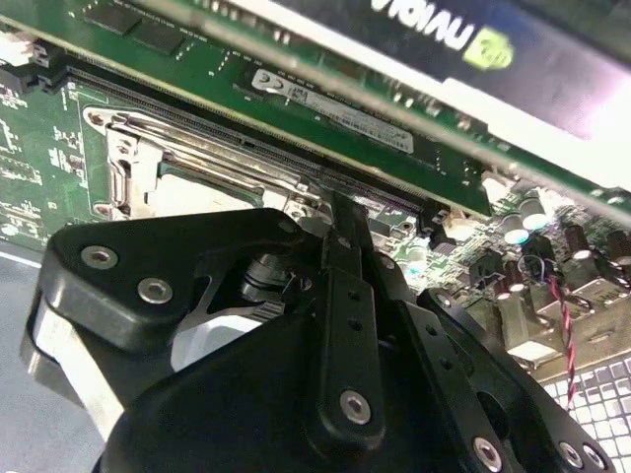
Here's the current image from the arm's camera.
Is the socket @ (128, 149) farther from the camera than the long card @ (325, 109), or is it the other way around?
The socket

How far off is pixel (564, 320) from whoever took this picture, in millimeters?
145 mm

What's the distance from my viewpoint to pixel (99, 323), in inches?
2.7 in

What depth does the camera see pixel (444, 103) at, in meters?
0.047 m

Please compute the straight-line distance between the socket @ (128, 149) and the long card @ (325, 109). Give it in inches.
3.2 in

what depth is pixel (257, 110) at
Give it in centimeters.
9.8 cm

